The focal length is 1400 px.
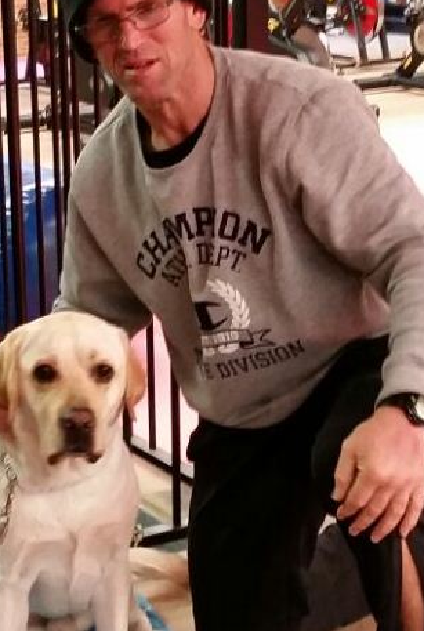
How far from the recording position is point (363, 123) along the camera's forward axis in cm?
198

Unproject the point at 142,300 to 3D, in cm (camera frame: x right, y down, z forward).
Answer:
(-11, -2, 223)

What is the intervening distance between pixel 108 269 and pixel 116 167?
17 cm

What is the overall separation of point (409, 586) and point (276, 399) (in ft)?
1.24

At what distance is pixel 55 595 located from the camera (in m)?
2.28

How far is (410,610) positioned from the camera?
1922mm

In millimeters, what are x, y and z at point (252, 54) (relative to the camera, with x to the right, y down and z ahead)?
(61, -400, 2134)

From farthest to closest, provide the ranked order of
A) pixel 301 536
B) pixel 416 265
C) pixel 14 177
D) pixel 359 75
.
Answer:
1. pixel 359 75
2. pixel 14 177
3. pixel 301 536
4. pixel 416 265

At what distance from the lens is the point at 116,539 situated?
7.24 ft

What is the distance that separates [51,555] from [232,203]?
623 mm

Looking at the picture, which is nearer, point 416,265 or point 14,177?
point 416,265

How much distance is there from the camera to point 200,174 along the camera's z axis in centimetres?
205

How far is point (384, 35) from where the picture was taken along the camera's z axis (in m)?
10.6

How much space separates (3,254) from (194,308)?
162 cm

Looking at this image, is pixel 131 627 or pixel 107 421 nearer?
pixel 107 421

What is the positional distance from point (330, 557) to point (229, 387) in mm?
555

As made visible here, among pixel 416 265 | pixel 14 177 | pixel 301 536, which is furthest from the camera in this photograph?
pixel 14 177

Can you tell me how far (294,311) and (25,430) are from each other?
0.43m

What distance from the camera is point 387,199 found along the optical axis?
193 centimetres

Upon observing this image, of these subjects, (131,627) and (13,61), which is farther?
(13,61)

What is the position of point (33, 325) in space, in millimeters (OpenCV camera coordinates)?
(-258, 14, 2031)

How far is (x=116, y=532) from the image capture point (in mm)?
2194

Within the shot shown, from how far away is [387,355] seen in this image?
6.52 feet
